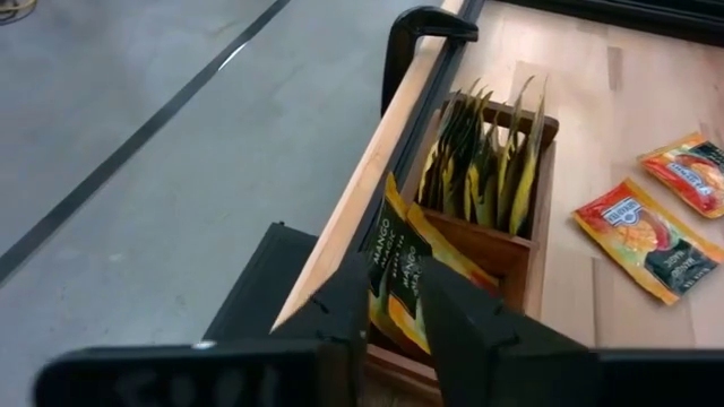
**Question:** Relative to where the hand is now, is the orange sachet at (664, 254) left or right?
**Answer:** right

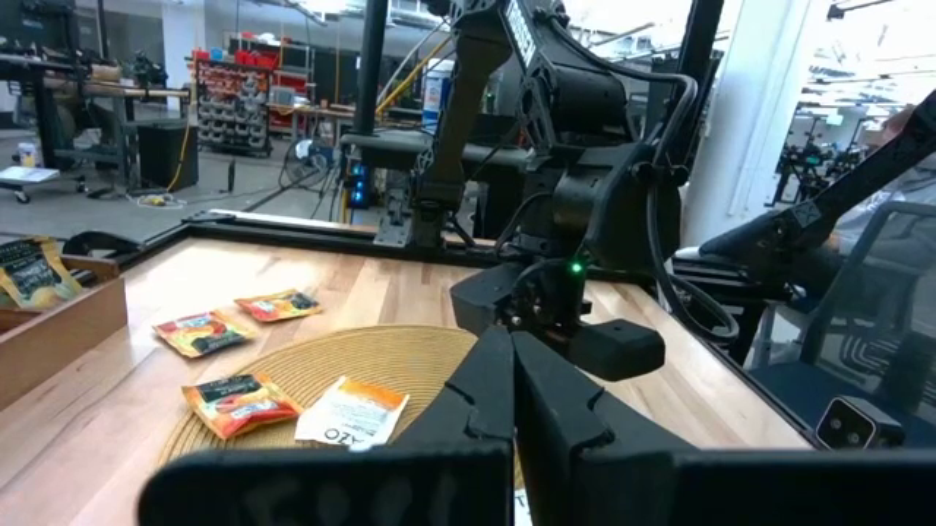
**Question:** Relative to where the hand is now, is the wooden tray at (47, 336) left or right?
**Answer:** left

